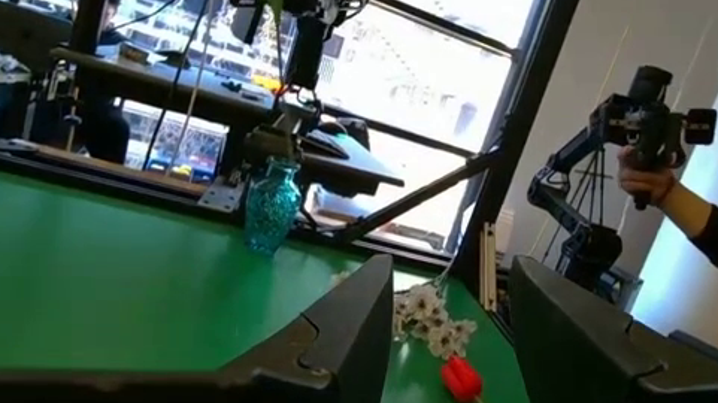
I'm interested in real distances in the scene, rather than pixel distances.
Estimate the distance that separates point (9,285) and point (323,241). Reply in plain English.
Answer: Just about 43.4 cm.
Is point (323,241) farther from the camera than point (9,285), or is it the other way around? Reply in plain English.
Answer: Point (323,241) is farther.
From the camera's viewpoint, is point (414,117) closer in than point (36,175)?
Answer: no
